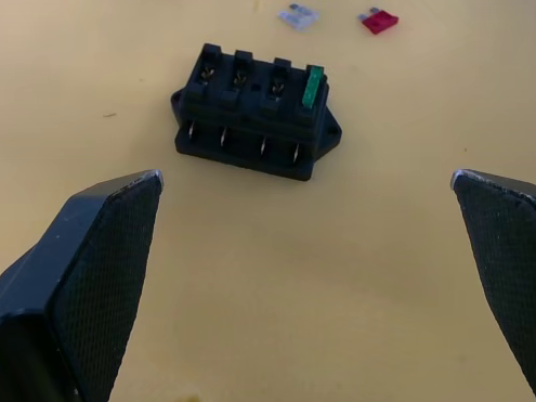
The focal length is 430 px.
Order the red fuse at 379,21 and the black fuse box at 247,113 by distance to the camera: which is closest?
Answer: The black fuse box, I think.
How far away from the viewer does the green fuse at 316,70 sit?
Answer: Close to 7.0 inches.
